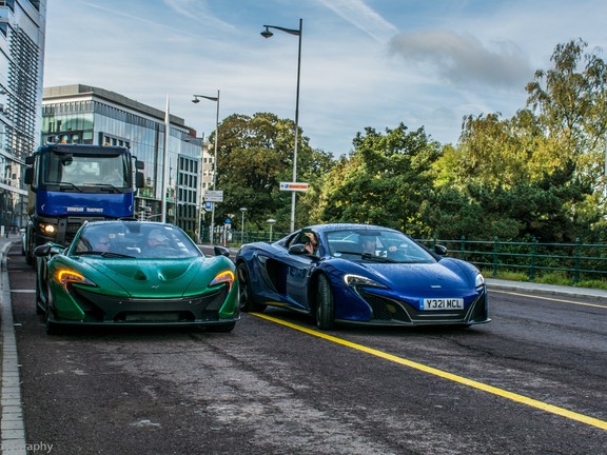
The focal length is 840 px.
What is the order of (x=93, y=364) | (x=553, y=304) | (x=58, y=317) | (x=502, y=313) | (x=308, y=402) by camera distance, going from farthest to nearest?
1. (x=553, y=304)
2. (x=502, y=313)
3. (x=58, y=317)
4. (x=93, y=364)
5. (x=308, y=402)

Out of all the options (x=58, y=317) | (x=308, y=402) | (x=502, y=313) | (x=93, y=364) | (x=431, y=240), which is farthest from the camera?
(x=431, y=240)

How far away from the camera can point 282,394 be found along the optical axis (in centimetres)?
596

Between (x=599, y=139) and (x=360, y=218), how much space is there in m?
14.9

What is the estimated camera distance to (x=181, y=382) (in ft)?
21.0

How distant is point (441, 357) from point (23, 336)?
14.2 ft

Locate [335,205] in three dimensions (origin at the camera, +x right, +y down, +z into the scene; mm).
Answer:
(2125, -1428, 55784)

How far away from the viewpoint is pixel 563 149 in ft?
164

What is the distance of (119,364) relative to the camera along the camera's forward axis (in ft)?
23.6

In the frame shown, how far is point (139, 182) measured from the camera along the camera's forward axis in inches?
812

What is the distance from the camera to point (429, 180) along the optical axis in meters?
54.5

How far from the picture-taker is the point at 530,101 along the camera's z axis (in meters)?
52.5

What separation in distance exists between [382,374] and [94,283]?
332 centimetres

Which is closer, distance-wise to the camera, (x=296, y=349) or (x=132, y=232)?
(x=296, y=349)

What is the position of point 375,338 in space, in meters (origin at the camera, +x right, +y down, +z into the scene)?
(0.78, 1.20, 9.13)

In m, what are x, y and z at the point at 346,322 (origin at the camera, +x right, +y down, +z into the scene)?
(0.49, 1.09, 9.60)

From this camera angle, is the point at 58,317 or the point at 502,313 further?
the point at 502,313

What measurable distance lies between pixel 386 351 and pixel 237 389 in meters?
2.36

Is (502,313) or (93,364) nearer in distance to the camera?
(93,364)

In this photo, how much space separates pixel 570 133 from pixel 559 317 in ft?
132

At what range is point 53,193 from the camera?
65.2 feet

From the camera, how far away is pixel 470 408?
552 cm

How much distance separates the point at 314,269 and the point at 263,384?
3.76m
